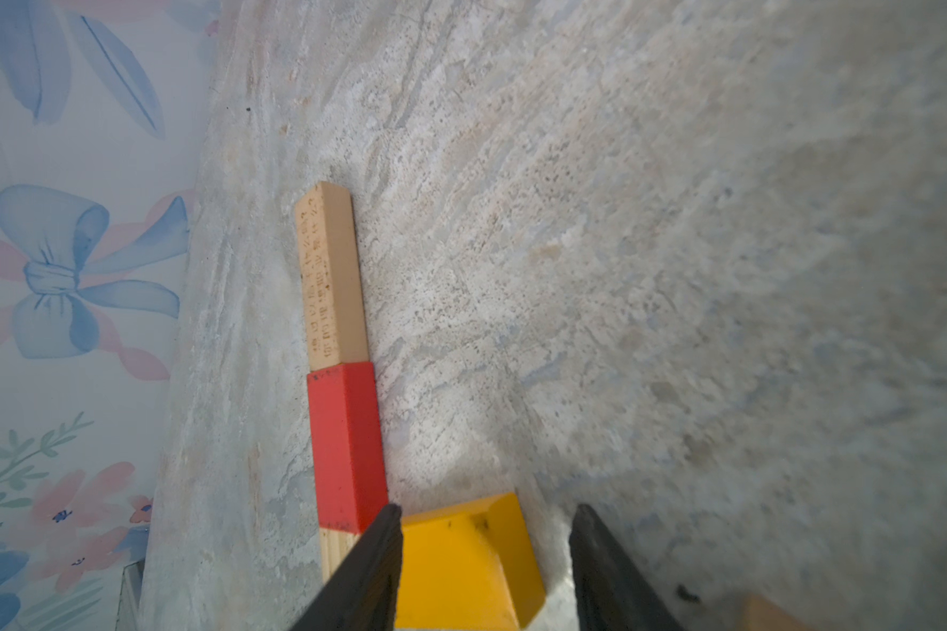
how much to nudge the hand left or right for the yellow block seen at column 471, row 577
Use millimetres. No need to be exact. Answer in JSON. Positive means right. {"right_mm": -6}
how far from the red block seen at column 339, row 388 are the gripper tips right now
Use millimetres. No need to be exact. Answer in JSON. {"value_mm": 81}
